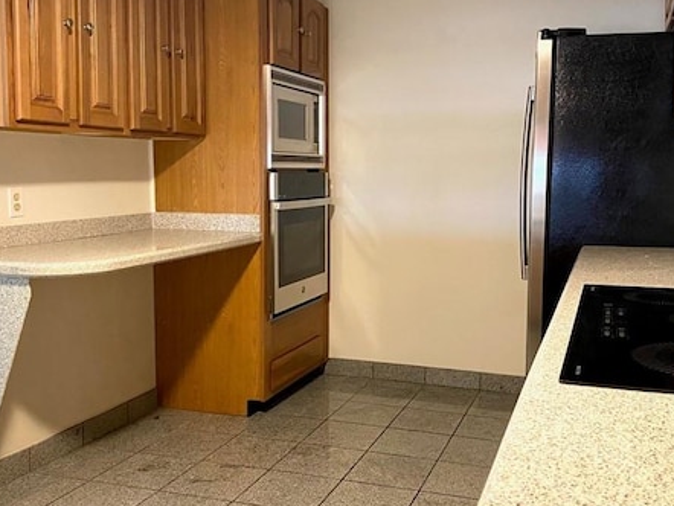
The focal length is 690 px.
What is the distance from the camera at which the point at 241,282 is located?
3.39m

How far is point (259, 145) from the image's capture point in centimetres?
329

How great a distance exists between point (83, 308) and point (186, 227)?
0.62m

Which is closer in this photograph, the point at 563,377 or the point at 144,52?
the point at 563,377

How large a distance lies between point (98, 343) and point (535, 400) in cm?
266

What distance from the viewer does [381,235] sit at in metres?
3.94

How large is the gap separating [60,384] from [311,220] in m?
1.46

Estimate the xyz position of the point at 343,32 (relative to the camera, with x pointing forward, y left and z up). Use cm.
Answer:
(389, -4, 125)

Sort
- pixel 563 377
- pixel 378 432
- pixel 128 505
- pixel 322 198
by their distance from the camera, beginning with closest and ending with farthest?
pixel 563 377 → pixel 128 505 → pixel 378 432 → pixel 322 198

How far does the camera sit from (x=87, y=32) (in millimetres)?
2607

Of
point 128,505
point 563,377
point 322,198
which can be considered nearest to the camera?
point 563,377

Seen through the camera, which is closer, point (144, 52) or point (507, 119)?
point (144, 52)

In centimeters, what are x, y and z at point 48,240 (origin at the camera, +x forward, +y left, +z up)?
(289, 117, 6)

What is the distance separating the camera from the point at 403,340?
13.0 ft

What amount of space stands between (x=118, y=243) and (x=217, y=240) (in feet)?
1.31

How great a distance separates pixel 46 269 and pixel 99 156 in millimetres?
1090

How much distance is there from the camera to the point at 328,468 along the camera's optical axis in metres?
2.82

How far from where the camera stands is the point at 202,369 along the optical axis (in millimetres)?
3522

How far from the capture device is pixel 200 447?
3069 mm

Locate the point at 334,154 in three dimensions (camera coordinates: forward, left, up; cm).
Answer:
(399, 1, 57)

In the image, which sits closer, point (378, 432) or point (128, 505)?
point (128, 505)

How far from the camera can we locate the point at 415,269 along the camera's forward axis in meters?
3.89

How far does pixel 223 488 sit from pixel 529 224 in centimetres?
153
